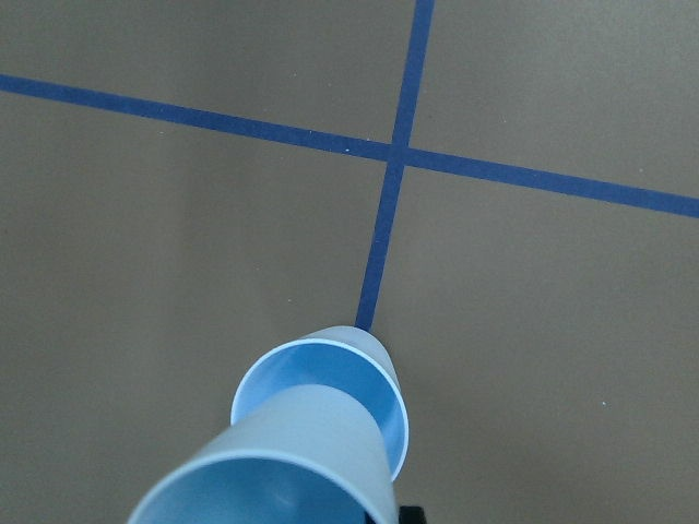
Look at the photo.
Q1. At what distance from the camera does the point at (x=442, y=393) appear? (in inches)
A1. 11.5 in

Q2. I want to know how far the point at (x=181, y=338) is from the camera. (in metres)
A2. 0.310 m

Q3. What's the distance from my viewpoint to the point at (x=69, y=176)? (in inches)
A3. 12.3 in

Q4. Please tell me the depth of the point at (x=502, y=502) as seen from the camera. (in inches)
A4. 11.5 in

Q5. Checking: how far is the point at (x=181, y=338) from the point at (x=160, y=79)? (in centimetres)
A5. 15.8 cm

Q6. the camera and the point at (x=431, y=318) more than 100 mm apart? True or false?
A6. true

